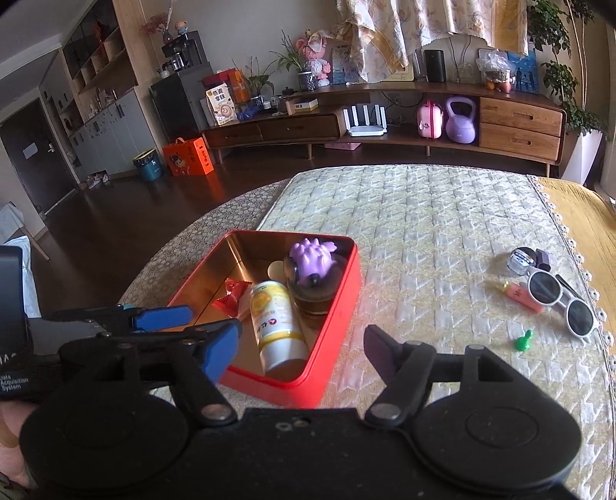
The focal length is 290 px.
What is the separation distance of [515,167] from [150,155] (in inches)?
118.16

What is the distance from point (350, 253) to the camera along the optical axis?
1.058 ft

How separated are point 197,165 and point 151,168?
2.367ft

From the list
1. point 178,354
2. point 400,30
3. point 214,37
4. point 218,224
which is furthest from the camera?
point 214,37

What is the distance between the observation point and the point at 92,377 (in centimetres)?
5.8

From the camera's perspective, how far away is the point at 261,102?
1.934 m

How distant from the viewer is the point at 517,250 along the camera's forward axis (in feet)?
0.987

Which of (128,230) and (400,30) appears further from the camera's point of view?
(128,230)

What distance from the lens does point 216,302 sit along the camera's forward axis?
335 mm

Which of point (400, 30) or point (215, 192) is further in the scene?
point (215, 192)

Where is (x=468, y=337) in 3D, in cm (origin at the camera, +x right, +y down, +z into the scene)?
(17.3, 7.8, 25.5)

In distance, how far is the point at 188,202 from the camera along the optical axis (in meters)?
1.867

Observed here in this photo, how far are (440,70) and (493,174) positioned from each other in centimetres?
131.2

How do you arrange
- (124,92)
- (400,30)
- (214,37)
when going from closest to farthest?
(400,30), (214,37), (124,92)

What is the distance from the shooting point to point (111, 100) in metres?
2.504

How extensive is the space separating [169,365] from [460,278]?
0.333m

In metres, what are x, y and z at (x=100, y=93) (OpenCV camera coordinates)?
(-2.691, -2.257, 2.603)

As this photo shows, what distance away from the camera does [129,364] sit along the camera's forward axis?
70 millimetres

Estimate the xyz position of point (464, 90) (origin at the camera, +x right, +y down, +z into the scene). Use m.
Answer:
(0.875, -0.926, 1.155)

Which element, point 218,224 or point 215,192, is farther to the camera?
point 215,192

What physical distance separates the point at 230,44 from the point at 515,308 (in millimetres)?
2463

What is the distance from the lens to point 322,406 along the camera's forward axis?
24.4 cm

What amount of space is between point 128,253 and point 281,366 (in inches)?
69.10
